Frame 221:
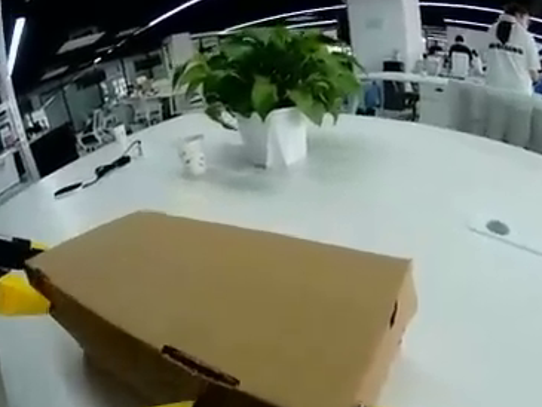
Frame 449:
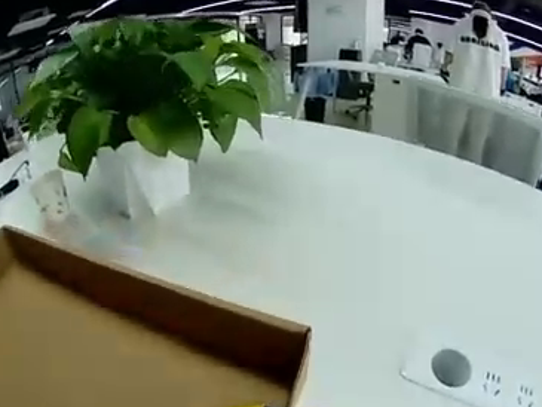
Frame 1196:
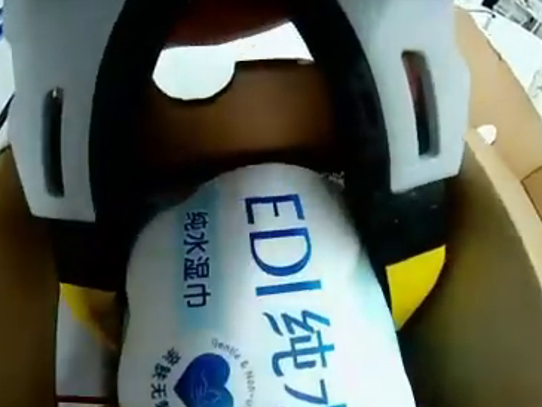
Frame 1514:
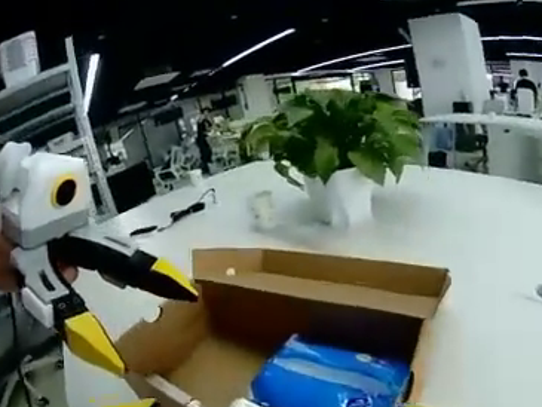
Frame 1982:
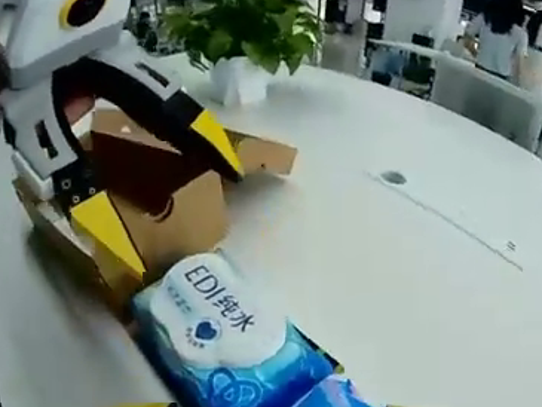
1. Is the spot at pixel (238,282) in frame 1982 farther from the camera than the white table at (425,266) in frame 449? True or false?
False
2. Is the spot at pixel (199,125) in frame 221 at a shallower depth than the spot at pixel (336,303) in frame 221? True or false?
False
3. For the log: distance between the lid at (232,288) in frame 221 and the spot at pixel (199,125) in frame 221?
About 1.29 meters
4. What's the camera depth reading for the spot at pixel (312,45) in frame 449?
About 4.76 meters
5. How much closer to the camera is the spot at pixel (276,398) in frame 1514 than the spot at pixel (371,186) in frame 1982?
0.24 meters
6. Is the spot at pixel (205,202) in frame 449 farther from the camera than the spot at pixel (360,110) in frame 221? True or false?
False
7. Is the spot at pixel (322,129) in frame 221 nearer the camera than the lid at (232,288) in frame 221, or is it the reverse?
The lid at (232,288) in frame 221
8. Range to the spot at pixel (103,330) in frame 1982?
About 0.25 meters
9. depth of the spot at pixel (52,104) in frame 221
About 4.92 meters
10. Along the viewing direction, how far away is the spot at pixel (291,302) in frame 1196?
About 0.08 meters
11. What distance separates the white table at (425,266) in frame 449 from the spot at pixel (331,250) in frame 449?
About 0.12 meters
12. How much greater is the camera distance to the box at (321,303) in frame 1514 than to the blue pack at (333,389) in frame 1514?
About 0.08 meters
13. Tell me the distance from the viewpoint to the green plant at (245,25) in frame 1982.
About 0.62 meters
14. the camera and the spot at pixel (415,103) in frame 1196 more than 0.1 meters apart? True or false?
False
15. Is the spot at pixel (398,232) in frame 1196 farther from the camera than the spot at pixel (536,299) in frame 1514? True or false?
False
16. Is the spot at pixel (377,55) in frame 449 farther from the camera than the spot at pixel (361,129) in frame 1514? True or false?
True
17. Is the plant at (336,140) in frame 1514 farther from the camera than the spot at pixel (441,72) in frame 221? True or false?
False
